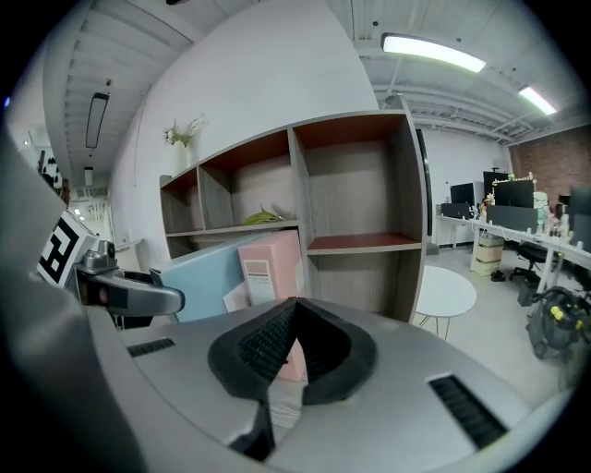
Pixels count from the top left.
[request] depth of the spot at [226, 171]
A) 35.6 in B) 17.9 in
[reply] B
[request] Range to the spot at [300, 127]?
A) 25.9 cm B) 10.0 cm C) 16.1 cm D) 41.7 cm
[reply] A
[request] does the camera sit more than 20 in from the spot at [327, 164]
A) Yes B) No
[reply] B
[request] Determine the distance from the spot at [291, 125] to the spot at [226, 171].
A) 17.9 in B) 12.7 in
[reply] B
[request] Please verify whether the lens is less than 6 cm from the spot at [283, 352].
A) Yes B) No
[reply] B
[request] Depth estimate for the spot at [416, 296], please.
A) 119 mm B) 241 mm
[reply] B
